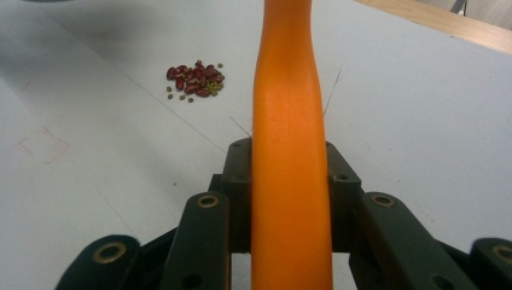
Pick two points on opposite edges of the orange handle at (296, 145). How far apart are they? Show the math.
Real span: about 2.3 cm
Edges: (252, 145), (325, 145)
Span in pixels = 325 - 252 = 73 px
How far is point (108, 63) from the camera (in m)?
0.30
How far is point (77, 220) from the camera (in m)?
0.19
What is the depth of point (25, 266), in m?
0.17
